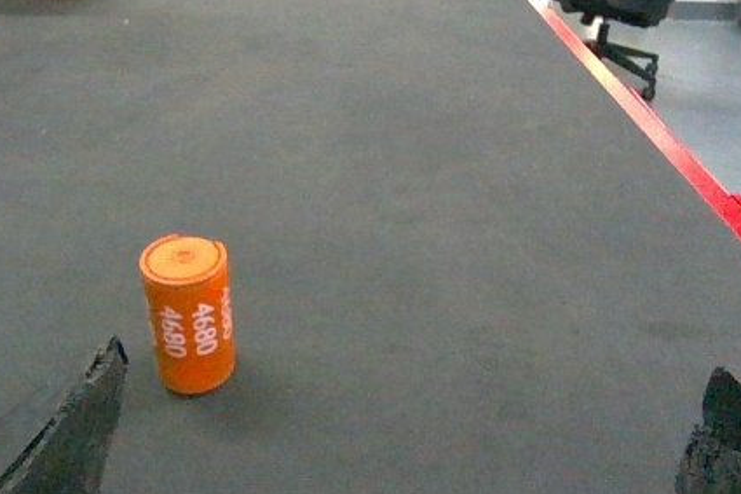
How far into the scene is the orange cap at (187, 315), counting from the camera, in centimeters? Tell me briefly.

In this image, the depth of the orange cap at (187, 315) is roughly 36.6 centimeters.

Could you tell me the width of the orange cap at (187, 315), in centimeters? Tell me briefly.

The real width of the orange cap at (187, 315) is roughly 4.2 centimeters.

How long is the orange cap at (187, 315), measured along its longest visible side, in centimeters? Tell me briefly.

The estimated length of the orange cap at (187, 315) is 9.1 centimeters.

